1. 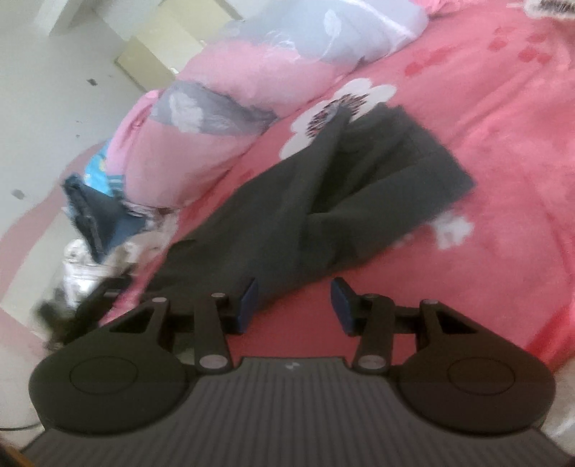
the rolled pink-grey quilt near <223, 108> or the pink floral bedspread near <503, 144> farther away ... the rolled pink-grey quilt
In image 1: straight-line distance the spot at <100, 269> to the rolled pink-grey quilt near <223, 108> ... 53.1 cm
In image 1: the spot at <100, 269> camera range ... 57.9 cm
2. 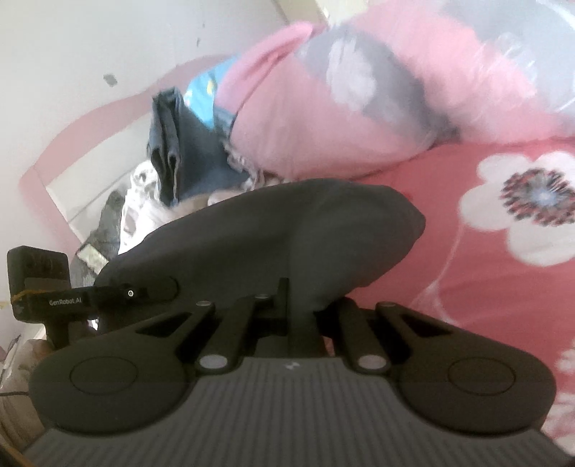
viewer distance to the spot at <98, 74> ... 93.6 cm
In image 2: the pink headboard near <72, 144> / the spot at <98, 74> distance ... 41.1 cm
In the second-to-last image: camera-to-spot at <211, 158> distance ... 62.3 cm
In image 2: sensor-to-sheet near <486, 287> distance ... 20.6 cm
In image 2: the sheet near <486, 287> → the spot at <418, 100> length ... 33.9 cm
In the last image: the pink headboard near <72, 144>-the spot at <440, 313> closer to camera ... the spot at <440, 313>
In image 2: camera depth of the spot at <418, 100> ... 39.8 cm
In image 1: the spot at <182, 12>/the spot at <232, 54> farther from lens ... the spot at <182, 12>
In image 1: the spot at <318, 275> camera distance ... 21.7 cm
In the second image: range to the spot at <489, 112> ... 30.9 cm
